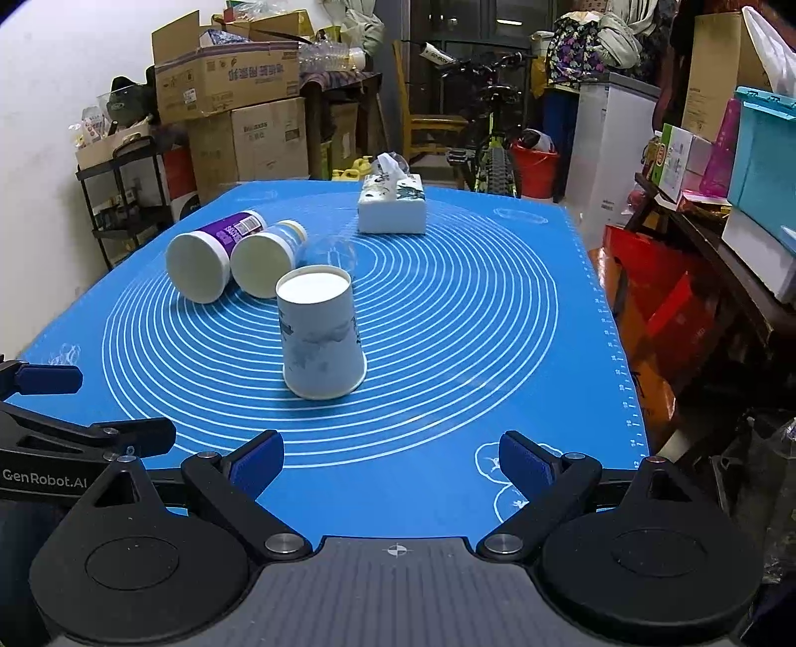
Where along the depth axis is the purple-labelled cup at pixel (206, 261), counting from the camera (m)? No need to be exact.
Approximately 0.33 metres.

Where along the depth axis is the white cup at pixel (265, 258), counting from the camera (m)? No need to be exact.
Approximately 0.34 metres.

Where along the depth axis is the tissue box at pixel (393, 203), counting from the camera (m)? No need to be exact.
Approximately 0.45 metres.

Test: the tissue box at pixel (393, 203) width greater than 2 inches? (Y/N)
Y.

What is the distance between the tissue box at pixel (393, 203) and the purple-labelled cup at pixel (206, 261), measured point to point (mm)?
Approximately 240 millimetres.

